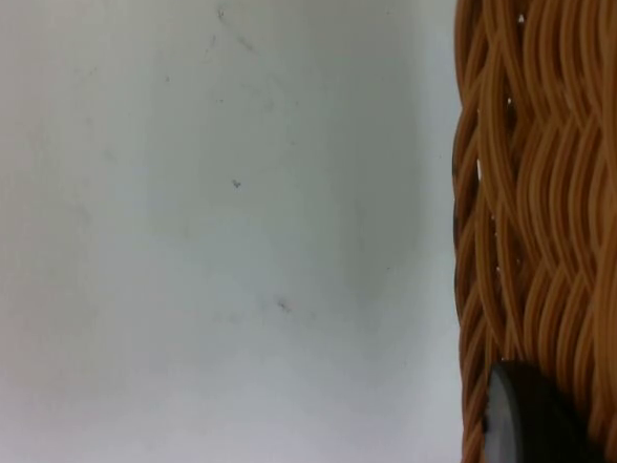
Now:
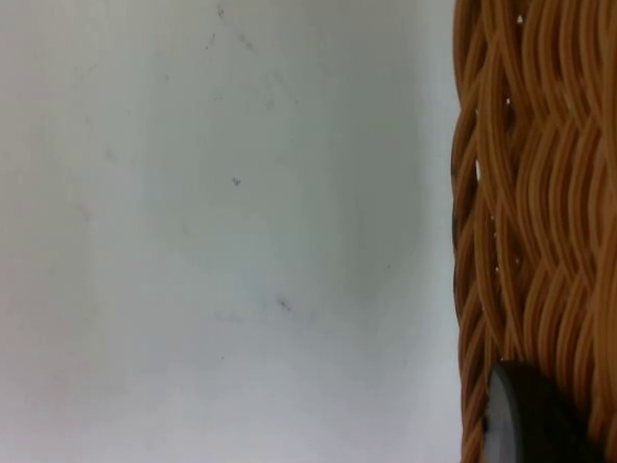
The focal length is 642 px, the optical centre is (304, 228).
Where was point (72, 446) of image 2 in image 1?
[72, 448]
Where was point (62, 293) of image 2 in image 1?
[62, 295]
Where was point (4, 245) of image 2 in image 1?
[4, 246]
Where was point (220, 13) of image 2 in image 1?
[220, 14]
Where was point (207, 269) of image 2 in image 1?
[206, 270]
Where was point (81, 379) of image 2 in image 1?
[80, 381]
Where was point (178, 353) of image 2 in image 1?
[178, 354]
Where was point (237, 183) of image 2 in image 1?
[237, 185]
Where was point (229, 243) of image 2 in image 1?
[228, 244]
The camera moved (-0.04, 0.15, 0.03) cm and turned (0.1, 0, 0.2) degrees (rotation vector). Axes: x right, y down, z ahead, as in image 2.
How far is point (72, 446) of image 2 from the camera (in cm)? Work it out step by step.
Match in image 1: (72, 448)
Lens distortion: small
With the camera's turn undone = (72, 448) rotated by (-0.1, 0, -0.2) degrees = (73, 450)
Disparity in y = 450 - 446 = 4 px, too small to triangulate
Estimated depth ~ 24.9 cm
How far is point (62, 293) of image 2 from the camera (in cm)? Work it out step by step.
Match in image 1: (62, 295)
Lens distortion: small
With the camera's turn undone = (62, 295) rotated by (-0.1, 0, -0.2) degrees = (62, 297)
Disparity in y = 297 - 293 = 4 px, too small to triangulate
Estimated depth ~ 24.5 cm
